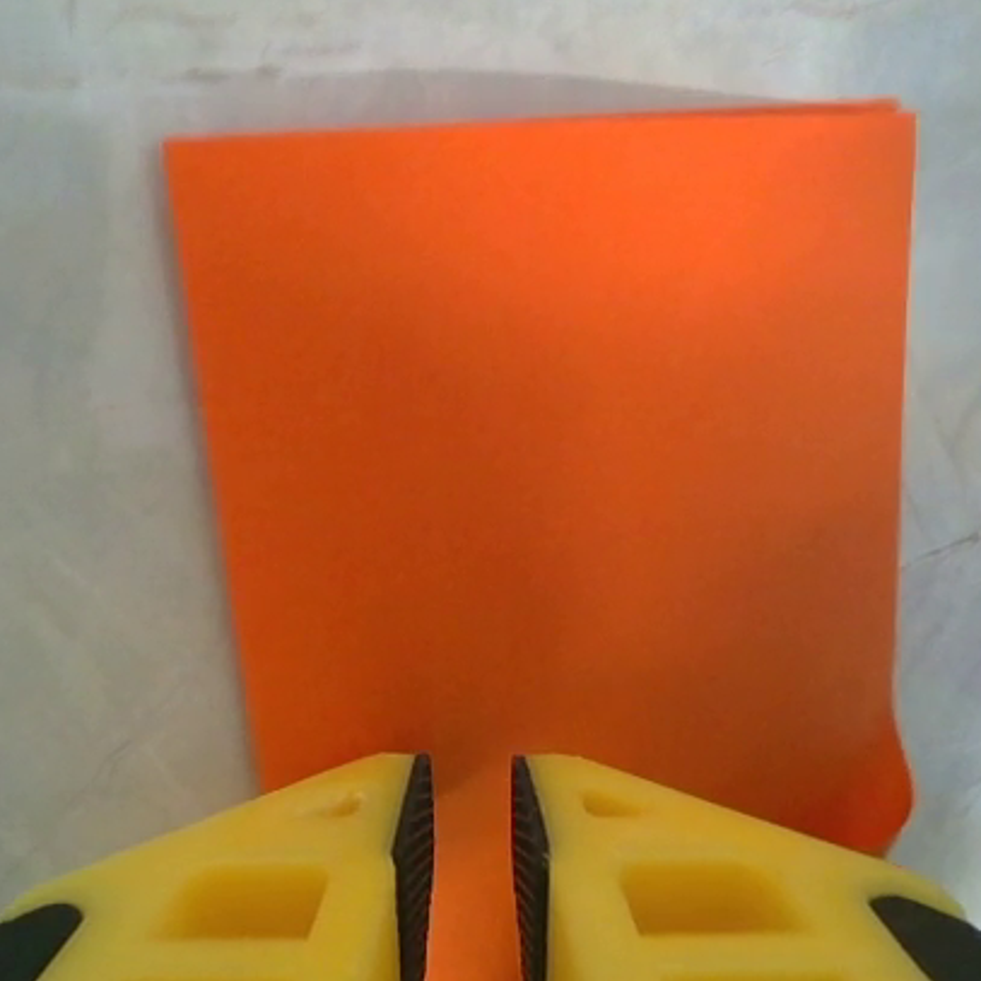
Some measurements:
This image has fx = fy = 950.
**Question:** how far left or right do the fingers have to go to be in line with the orange sheet located at column 550, row 382
(in inches)
**Answer:** Right: 0.3 in

**Question:** What is the depth gap between the gripper fingertips and the orange sheet located at column 550, row 382, along the approach direction only? (in inches)
**Answer:** 1.0 in

